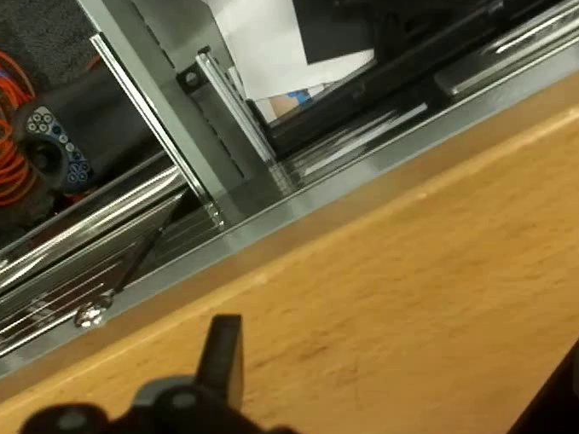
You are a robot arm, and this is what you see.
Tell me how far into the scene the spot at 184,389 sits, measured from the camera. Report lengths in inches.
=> Depth: 4.5 in.
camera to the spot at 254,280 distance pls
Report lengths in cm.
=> Looks like 22.5 cm.
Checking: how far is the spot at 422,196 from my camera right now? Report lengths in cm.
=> Approximately 21.0 cm.
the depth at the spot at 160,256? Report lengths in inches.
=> About 13.1 in from the camera.
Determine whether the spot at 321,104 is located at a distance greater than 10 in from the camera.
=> Yes
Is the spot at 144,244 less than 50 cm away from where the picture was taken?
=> Yes
